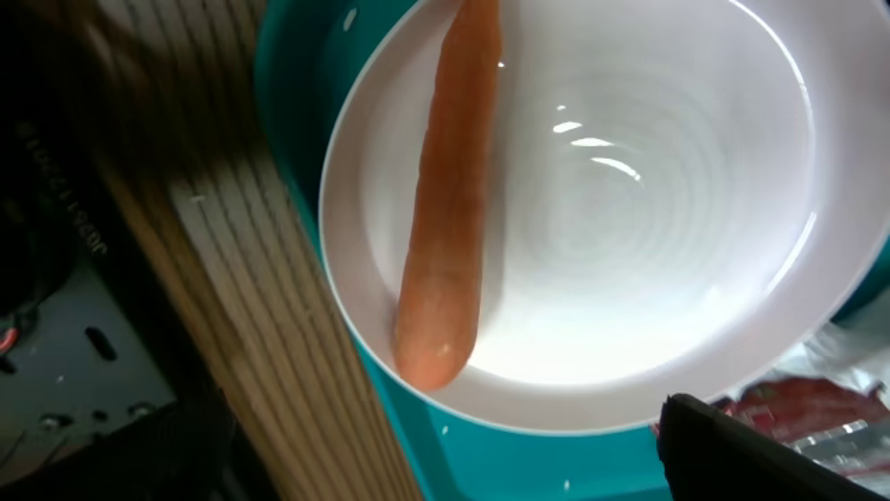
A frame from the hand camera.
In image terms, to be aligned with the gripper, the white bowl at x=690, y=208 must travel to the left.
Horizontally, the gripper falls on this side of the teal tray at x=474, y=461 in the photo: left
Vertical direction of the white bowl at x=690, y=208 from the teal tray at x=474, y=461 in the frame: up
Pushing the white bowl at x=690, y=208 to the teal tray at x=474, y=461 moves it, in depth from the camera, farther
